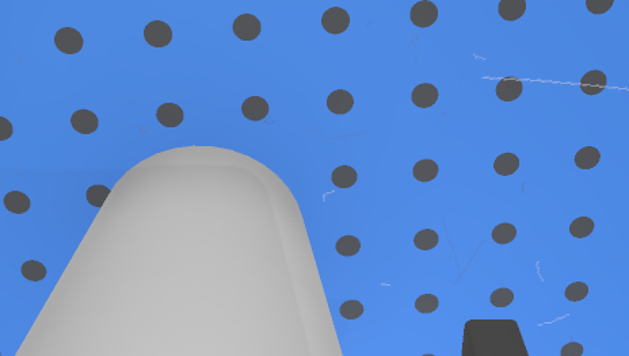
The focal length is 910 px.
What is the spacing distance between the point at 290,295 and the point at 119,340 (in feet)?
0.137

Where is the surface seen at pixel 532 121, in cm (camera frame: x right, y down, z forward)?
(5.8, -1.5, 24.4)

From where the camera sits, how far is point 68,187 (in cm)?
24.7

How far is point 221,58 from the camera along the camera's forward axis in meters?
0.232

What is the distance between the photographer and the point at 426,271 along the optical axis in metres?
0.265

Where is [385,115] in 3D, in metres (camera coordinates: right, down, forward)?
(0.019, -0.017, 0.242)

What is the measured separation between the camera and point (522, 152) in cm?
24.9

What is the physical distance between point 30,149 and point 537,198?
0.139 meters

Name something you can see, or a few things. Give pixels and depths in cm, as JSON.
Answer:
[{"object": "cup", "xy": [179, 337], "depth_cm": 15.5}]

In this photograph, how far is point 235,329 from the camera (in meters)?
0.161

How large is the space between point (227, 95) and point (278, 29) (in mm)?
22

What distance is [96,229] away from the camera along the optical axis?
0.697 feet

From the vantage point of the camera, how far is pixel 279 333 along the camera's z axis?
16.8 centimetres

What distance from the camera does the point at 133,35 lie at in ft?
0.748
